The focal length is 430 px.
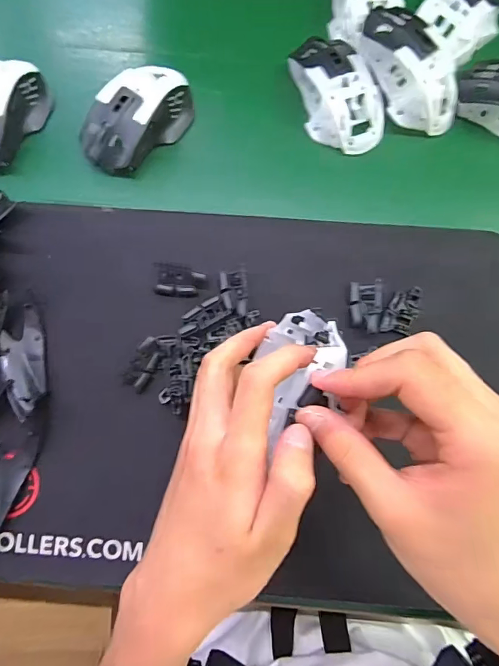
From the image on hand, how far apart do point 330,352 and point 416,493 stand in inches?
3.03

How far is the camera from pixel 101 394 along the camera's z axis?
1.142 ft

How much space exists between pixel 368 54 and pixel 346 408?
328 millimetres

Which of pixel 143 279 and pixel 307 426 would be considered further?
pixel 143 279

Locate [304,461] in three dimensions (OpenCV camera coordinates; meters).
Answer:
(0.027, 0.062, 0.206)

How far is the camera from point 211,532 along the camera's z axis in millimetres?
210

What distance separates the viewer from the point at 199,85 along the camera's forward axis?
1.420 feet

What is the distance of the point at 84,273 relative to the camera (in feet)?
1.193

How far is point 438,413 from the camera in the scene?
18.3 cm

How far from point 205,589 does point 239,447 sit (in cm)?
7.6

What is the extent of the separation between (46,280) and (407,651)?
0.436m

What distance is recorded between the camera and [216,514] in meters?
0.210

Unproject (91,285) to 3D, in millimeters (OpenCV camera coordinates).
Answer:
(-134, -41, 364)

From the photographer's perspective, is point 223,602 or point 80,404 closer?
point 223,602

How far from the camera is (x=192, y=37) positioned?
65.5cm

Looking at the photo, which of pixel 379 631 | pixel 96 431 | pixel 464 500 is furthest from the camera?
pixel 379 631

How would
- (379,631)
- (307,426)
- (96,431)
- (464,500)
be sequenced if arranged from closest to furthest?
(464,500), (307,426), (96,431), (379,631)

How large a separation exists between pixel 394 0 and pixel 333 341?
0.371m

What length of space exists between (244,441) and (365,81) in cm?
34.0

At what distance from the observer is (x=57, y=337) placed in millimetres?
355

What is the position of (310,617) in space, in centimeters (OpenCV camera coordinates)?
(5.4, 25.4, 37.9)

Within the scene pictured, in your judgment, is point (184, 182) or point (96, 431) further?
point (184, 182)

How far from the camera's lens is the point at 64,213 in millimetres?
364
